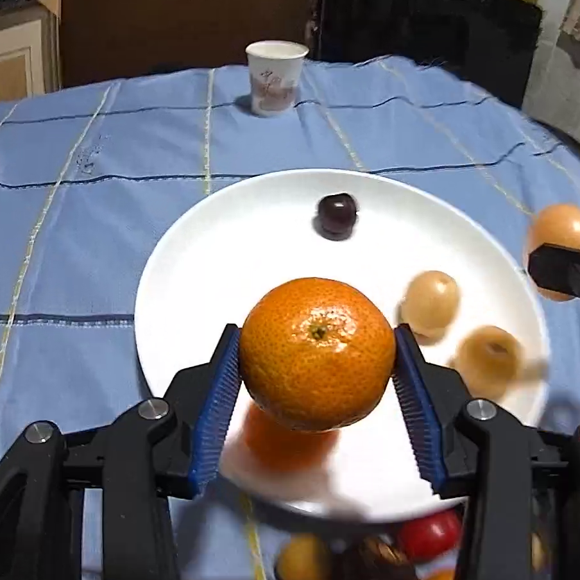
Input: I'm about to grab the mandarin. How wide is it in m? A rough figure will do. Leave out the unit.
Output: 0.04
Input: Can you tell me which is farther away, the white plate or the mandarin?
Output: white plate
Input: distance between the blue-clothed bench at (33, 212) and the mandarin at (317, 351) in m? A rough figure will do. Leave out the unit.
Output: 0.33
